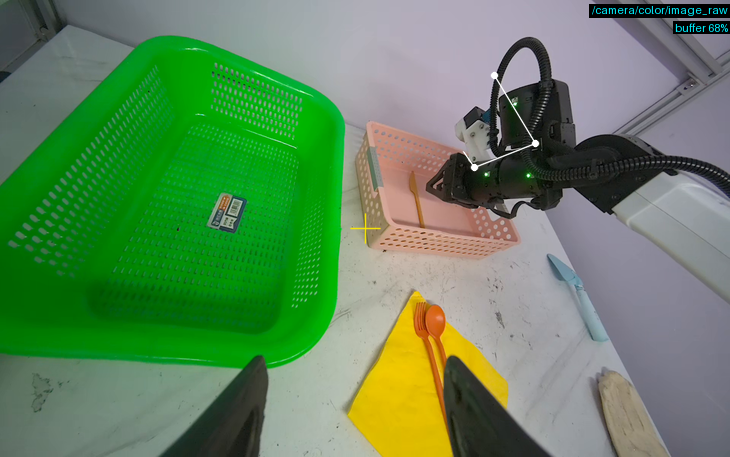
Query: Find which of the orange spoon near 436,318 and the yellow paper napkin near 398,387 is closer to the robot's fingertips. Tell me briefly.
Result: The yellow paper napkin, it's closer.
